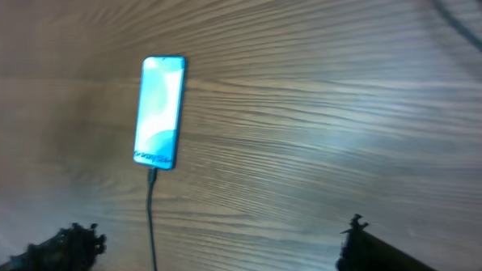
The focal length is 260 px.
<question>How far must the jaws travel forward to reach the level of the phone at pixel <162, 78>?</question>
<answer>About 30.2 centimeters.</answer>
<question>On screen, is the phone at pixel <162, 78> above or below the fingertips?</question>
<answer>Above.</answer>
